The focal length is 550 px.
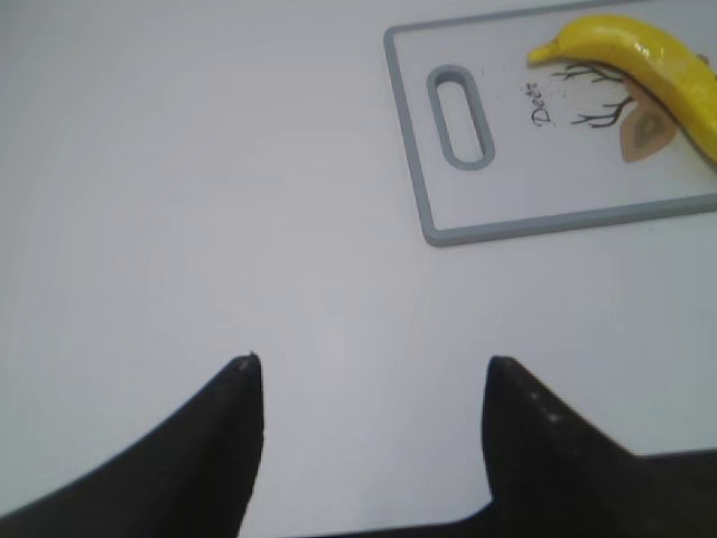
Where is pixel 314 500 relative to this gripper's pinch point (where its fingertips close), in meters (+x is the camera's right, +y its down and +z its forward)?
(-0.030, 0.110, 0.200)

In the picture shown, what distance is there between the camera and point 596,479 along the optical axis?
7.3cm

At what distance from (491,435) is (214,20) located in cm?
52.0

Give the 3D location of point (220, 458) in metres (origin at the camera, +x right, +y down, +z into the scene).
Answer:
(-0.023, 0.034, 0.091)

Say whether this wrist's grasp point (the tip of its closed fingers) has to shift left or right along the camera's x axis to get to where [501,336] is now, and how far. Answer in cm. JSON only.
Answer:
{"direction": "right", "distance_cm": 9.0}

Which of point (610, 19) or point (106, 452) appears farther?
point (610, 19)

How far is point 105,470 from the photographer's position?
0.08 metres

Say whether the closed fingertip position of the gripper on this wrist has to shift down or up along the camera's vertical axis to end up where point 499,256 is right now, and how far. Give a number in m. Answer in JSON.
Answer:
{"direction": "up", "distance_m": 0.030}

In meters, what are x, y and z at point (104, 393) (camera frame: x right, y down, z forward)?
(-0.165, 0.091, 0.357)

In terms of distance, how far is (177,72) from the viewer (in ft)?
1.64

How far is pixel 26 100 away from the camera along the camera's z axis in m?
0.49

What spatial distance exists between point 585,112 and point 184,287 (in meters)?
0.34

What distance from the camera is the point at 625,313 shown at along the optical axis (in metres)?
0.37

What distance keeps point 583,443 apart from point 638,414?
0.958 ft

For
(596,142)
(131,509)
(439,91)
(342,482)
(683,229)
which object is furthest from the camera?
(439,91)

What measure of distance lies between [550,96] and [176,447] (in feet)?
1.46

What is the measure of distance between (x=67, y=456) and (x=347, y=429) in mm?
172

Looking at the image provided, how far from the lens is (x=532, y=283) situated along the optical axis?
380 millimetres

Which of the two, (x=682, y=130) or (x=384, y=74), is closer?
(x=682, y=130)

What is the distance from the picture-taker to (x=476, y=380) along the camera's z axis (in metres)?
0.35

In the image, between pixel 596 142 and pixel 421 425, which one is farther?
pixel 596 142

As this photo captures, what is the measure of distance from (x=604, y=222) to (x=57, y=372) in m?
0.39

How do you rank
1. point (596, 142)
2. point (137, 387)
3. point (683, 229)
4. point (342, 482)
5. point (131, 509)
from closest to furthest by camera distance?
point (131, 509) → point (342, 482) → point (137, 387) → point (683, 229) → point (596, 142)

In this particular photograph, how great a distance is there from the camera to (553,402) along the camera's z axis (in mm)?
96

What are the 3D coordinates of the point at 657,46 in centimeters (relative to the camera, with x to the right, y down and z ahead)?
(23.1, -16.1, 43.3)

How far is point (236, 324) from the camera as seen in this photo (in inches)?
14.82

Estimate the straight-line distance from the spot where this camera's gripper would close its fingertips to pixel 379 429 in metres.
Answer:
0.23
